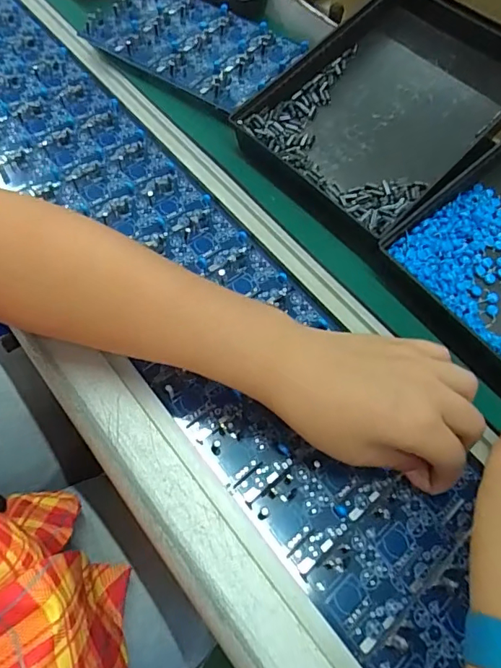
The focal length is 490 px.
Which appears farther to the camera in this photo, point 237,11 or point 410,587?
point 237,11

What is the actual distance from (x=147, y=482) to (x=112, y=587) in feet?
0.463

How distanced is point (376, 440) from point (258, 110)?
11.36 inches

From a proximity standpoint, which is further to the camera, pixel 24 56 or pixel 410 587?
pixel 24 56

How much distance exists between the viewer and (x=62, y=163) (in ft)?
1.383

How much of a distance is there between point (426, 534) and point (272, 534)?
9.5 cm

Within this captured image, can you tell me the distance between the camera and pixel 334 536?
0.310 meters

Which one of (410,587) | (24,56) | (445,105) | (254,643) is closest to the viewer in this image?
(254,643)

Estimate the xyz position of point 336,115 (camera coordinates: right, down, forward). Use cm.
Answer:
(7.8, -19.7, 42.2)

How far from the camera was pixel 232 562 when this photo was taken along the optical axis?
0.288 m

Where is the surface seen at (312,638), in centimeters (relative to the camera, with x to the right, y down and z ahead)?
(3.3, 15.9, 27.7)

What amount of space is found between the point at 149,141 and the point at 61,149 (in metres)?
0.078

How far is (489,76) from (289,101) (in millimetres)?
177

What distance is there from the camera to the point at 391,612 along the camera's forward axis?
294 millimetres

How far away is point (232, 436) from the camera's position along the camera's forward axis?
331 mm

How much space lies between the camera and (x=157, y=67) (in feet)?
1.448

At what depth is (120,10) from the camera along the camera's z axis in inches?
18.42

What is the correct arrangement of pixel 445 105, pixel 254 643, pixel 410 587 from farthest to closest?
pixel 445 105 > pixel 410 587 > pixel 254 643

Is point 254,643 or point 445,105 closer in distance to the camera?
point 254,643

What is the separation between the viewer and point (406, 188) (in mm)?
389

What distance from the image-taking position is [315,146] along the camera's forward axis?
0.416m

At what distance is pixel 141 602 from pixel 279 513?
0.175 metres

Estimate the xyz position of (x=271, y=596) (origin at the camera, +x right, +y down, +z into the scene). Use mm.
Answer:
(12, 141, 283)
